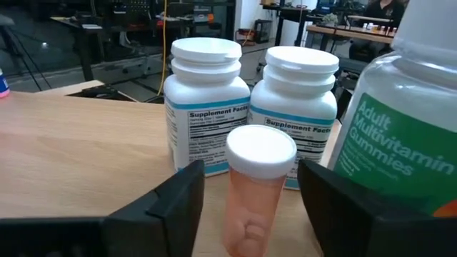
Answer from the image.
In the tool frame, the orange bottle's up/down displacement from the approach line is 2.0 centimeters up.
